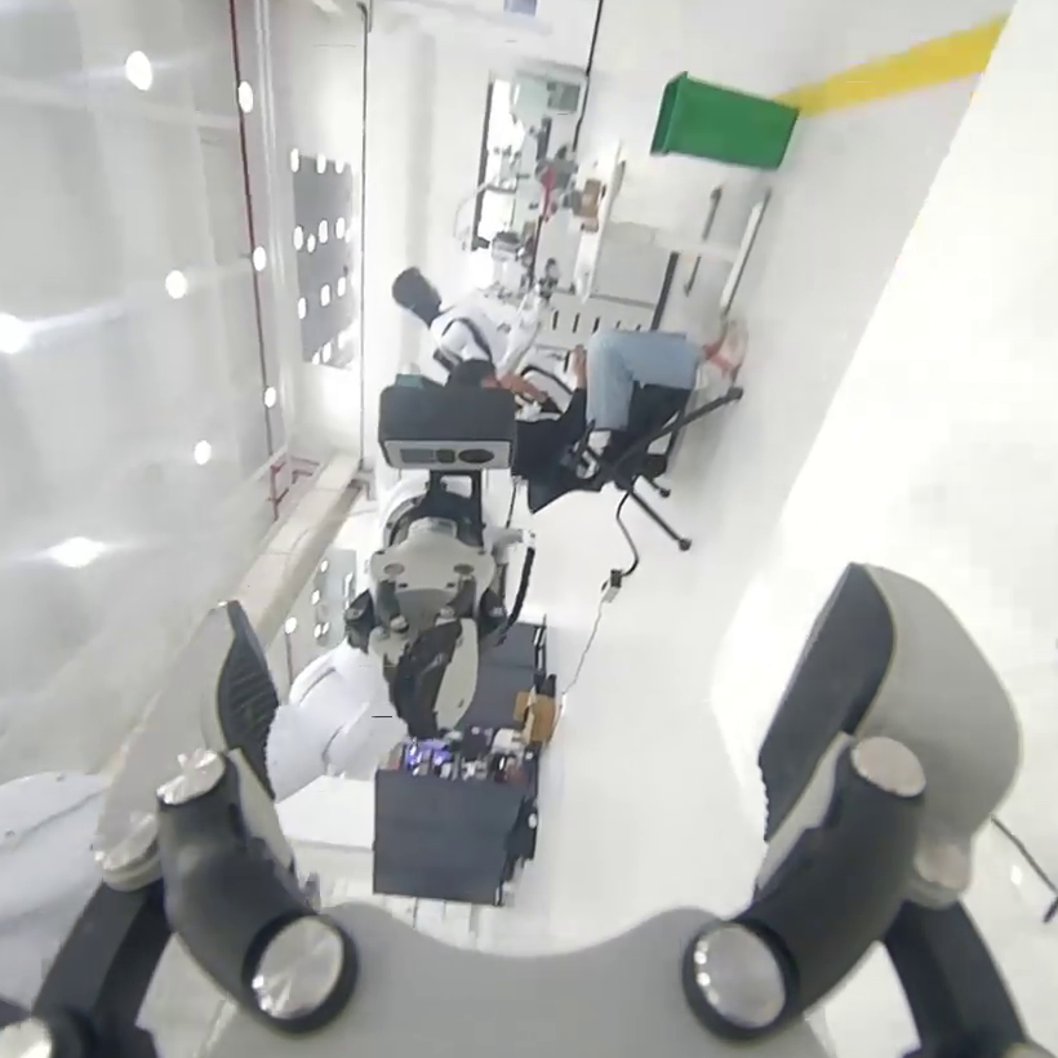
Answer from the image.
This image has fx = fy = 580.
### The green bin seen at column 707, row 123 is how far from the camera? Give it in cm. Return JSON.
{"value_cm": 209.4}

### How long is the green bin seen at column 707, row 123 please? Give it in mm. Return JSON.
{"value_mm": 500}

